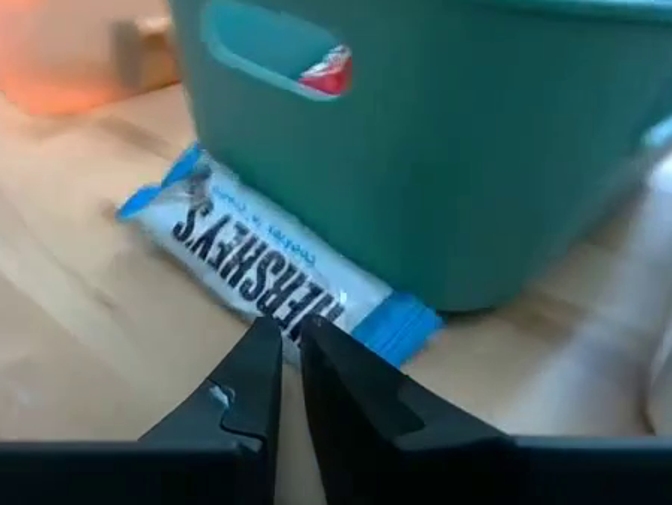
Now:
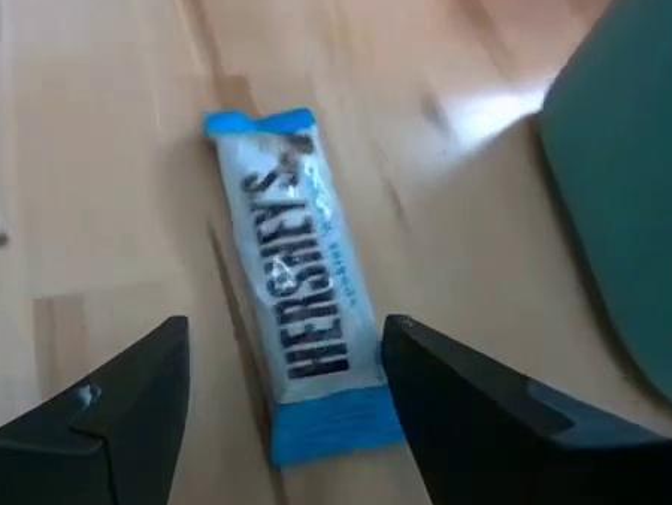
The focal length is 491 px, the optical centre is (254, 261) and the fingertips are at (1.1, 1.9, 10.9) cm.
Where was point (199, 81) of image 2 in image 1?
out of view
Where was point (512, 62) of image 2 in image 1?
[174, 148]
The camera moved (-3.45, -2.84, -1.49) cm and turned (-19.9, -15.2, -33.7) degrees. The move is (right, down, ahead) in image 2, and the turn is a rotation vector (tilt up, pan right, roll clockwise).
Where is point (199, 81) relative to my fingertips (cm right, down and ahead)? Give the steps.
Match in image 1: out of view, so can't triangulate
Estimated depth ≈ 15.1 cm
Right of the camera = (x − centre x) × depth / focal length = (199 − 254) × 15.1 / 491 = -1.7 cm
Down from the camera = (y − centre y) × depth / focal length = (81 − 261) × 15.1 / 491 = -5.5 cm
Offset = (right, down, depth) − fingertips = (-1.7, -5.5, 15.1) − (1.1, 1.9, 10.9) = (-2.8, -7.4, 4.2) cm
Is that point where the fingertips would close? no
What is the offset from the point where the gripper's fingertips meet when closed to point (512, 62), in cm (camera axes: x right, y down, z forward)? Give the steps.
Match in image 1: (174, 148)
Lens distortion: small
Without the rotation = (174, 148) rotated by (19.9, 15.2, 33.7) degrees = (442, -40)
Shift in y = -40 − 62 = -102 px
Pixels from centre = -40 − 261 = -301 px
Depth = (focal length × move down − pixels from centre × move ahead) / shift = (491 × (-2.84) − (-301) × (-1.49)) / (-102) = (-1394.44 − 448.49) / (-102) = -1842.93 / (-102) = 18.1 cm
Right of the camera ≈ 9.7 cm
Down from the camera ≈ -7.4 cm
Offset = (right, down, depth) − fingertips = (9.7, -7.4, 18.1) − (1.1, 1.9, 10.9) = (8.6, -9.3, 7.2) cm
Is that point where the fingertips would close? no
